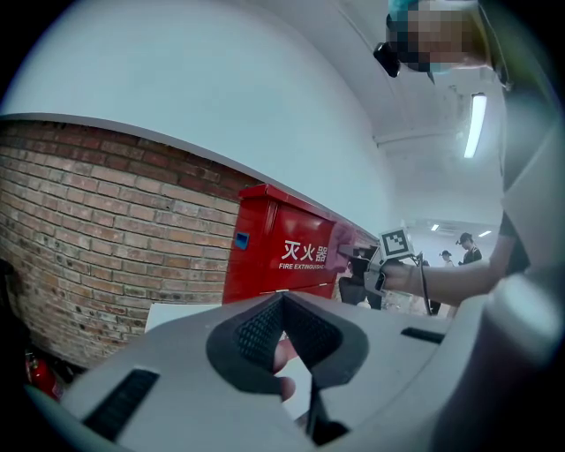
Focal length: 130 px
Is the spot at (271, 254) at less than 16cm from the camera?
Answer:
No.
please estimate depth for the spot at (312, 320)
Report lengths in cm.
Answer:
Roughly 7.4cm from the viewpoint.
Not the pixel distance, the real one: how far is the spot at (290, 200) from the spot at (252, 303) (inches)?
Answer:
Looks like 8.8in.
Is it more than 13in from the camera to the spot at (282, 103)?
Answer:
Yes.
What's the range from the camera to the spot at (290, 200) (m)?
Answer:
Estimated at 0.281m.
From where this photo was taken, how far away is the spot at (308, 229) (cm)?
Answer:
The depth is 33.1cm.
